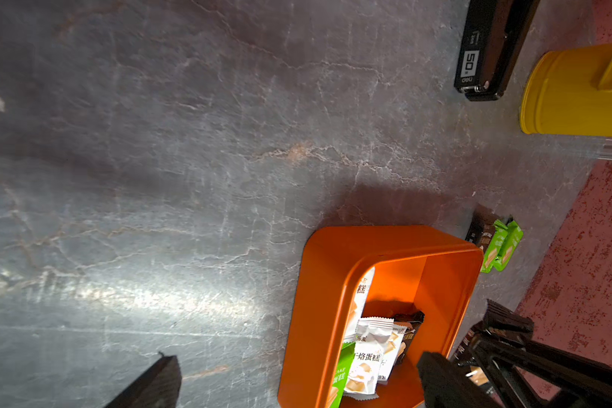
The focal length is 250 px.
Q1. If the yellow pen bucket at (594, 89) were pushed to the left in the image, would it end up nearer the photo's centre?
A1. yes

Q2. Should someone who says the black stapler appears left of the gripper in the wrist camera view be corrected?
A2. yes

Q3. If you ran np.flipud on the photo, which side would the black stapler appear on, left or right?
A3. right

